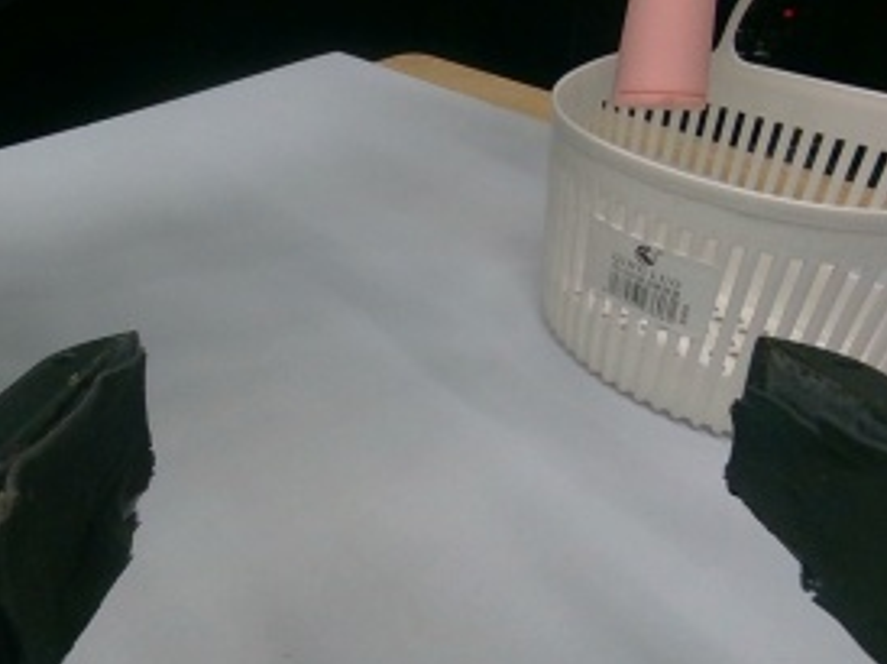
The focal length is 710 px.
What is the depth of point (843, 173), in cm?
27.6
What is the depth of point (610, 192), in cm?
23.9
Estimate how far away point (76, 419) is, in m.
0.075
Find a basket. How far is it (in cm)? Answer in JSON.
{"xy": [801, 212], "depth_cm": 19.6}
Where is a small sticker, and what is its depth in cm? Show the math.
Location: (662, 283)
Edges: (591, 259), (715, 307)
Size in pixels = sqrt((715 - 591)**2 + (307 - 259)**2) = 133 px
Physical size ~ 4.6 cm
Depth = focal length * physical size / size in pixels = 710 * 4.6 / 133 = 24.6 cm
